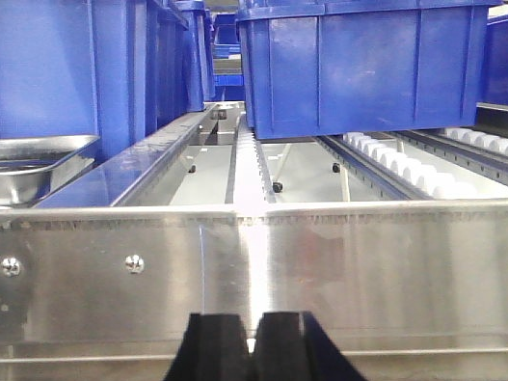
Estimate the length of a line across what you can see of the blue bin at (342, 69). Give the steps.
Physical size ≈ 33.6 cm
Opposite edges: (243, 69), (480, 69)
Apparent size = 480 - 243 = 237 px
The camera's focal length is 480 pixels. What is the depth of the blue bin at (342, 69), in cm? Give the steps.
Distance from the camera = focal length × physical size / apparent size = 480 × 33.6 / 237 = 68.1 cm
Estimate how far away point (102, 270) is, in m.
0.222
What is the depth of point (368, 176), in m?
0.546
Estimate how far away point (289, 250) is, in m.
0.224
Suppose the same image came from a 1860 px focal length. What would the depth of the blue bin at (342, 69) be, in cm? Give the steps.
Distance from the camera = focal length × physical size / apparent size = 1860 × 33.6 / 237 = 263.7 cm
